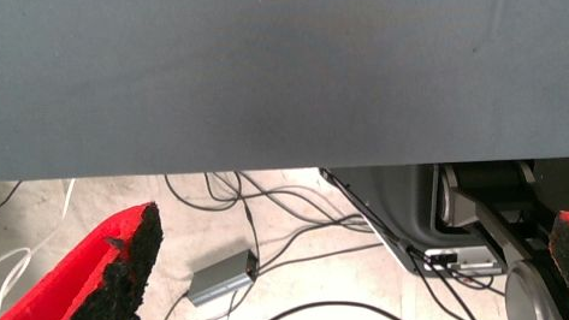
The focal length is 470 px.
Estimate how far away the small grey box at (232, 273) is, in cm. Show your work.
Actual size ≈ 22.8 cm
Opposite edges: (188, 291), (258, 263)
Size in the image = √((258 - 188)² + (291 - 263)²) = 75 px
Distance = focal length × actual size / size in the image = 470 × 22.8 / 75 = 142.9 cm
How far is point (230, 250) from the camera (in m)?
1.48
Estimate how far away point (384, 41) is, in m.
0.24
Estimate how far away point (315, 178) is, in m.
1.37
